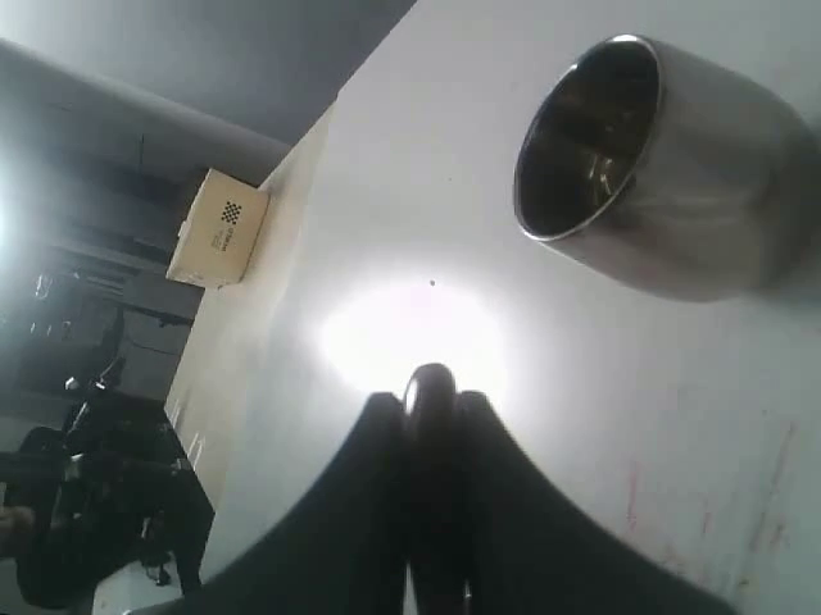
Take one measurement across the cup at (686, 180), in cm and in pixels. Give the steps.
Actual span ≈ 9.9 cm
Edges: (537, 112), (811, 238)
Span in the image = √((811 − 537)² + (238 − 112)²) = 302 px
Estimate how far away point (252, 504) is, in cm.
71.8
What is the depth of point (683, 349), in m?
0.24
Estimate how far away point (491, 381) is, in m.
0.35
